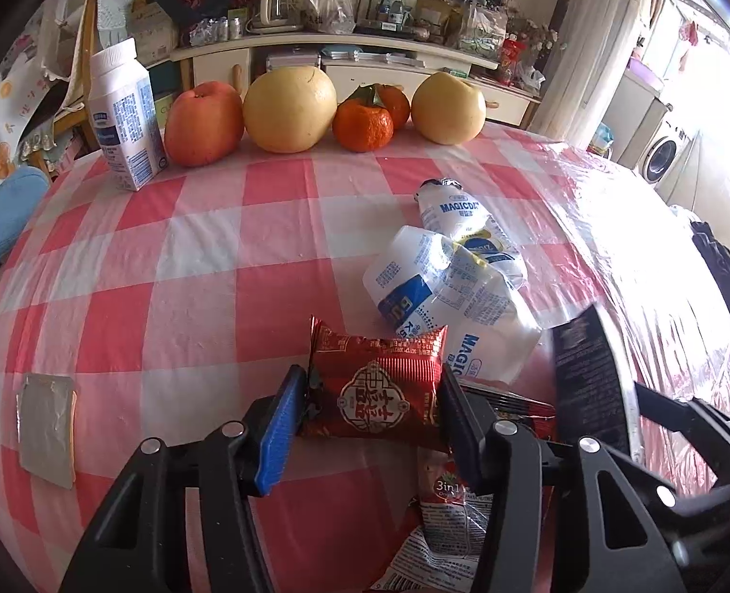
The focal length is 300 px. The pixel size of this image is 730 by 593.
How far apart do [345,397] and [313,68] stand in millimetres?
234

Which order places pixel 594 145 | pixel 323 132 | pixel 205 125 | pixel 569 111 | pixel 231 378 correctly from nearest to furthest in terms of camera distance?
pixel 231 378 → pixel 205 125 → pixel 323 132 → pixel 569 111 → pixel 594 145

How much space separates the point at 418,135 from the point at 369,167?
0.095m

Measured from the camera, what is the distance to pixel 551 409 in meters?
0.129

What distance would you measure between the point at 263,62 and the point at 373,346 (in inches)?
51.22

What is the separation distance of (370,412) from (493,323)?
0.234 ft

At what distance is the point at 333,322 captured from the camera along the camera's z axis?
0.147 meters

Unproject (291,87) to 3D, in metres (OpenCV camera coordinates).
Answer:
(-0.056, -0.157, 0.176)

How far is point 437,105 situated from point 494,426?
0.277 m

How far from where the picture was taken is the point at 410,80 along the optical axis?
103.8 cm

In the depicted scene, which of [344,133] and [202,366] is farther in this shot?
[344,133]

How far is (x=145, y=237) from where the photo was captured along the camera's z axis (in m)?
0.162

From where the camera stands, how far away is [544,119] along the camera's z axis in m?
1.209

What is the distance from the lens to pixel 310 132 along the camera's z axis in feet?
0.682

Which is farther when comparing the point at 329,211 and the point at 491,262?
the point at 329,211

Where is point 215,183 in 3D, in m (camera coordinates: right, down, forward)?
(-0.118, -0.088, 0.198)

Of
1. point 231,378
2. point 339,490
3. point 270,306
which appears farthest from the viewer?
point 270,306

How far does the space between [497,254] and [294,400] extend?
13.7cm

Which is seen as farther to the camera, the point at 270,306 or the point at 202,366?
the point at 270,306

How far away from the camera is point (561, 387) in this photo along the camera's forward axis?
0.131 metres

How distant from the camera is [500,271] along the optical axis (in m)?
0.153

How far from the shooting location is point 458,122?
24.2 centimetres

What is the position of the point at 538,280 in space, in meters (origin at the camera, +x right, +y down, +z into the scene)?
(0.123, -0.012, 0.184)
